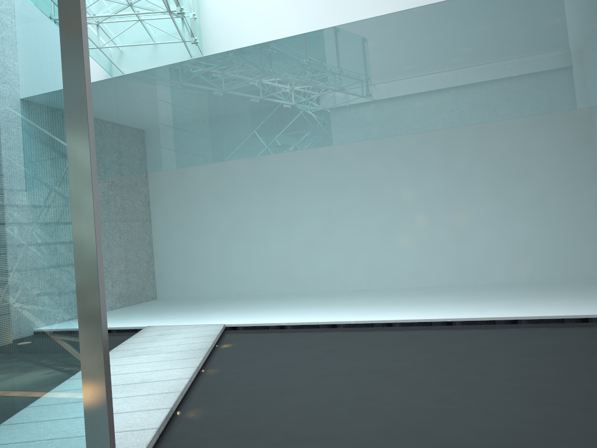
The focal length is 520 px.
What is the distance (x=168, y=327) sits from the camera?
16.7ft

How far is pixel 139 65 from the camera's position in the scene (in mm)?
5414

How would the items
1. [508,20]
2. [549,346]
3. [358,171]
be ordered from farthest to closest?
1. [358,171]
2. [508,20]
3. [549,346]

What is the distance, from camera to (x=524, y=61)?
162 inches

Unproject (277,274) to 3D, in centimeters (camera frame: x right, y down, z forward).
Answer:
(-29, 97, 730)

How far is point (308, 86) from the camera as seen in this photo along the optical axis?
15.6 feet

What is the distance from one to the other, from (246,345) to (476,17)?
329 cm

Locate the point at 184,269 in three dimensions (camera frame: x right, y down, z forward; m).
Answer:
(-1.73, 0.97, 7.83)

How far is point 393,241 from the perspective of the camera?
674 centimetres

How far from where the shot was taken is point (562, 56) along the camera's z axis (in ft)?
13.2

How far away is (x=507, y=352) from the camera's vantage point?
327cm

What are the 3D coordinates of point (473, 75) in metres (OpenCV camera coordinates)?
(1.44, -1.08, 4.26)

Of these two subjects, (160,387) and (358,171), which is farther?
(358,171)

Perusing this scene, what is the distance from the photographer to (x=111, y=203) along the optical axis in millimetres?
7241

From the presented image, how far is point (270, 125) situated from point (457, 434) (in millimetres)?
3390

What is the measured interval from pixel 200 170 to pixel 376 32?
401 cm

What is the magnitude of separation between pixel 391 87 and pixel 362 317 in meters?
2.07

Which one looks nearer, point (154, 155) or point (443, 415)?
point (443, 415)

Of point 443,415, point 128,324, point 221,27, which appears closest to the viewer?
point 443,415

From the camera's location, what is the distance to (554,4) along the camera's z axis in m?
4.06

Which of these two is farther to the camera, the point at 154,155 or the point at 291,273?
the point at 291,273

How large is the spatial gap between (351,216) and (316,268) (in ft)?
2.87

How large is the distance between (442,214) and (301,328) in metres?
2.74
